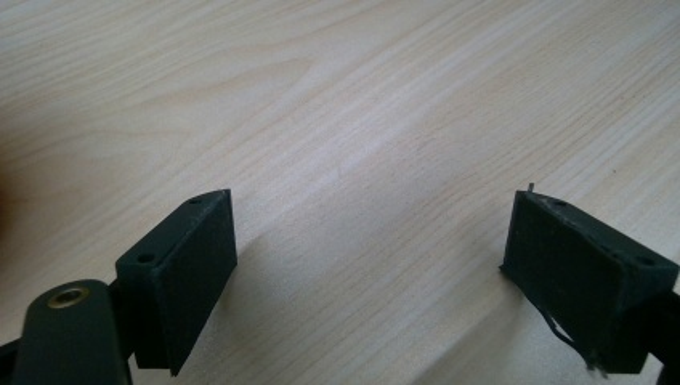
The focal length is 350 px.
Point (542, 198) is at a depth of 80 mm.
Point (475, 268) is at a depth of 102 mm.
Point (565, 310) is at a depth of 70 mm.
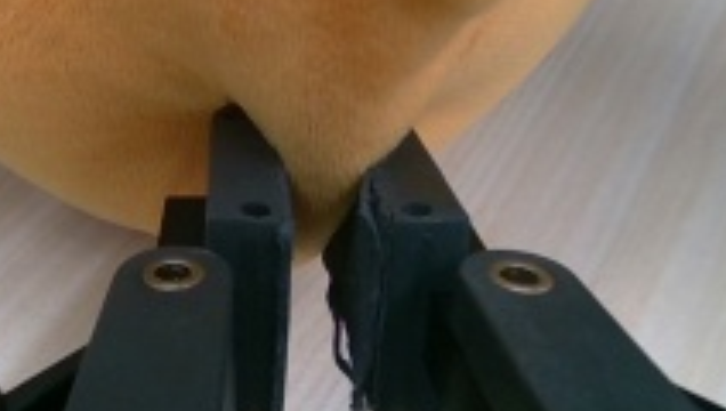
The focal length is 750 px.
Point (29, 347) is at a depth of 132 mm.
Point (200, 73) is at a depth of 90 mm.
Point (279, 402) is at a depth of 86 mm.
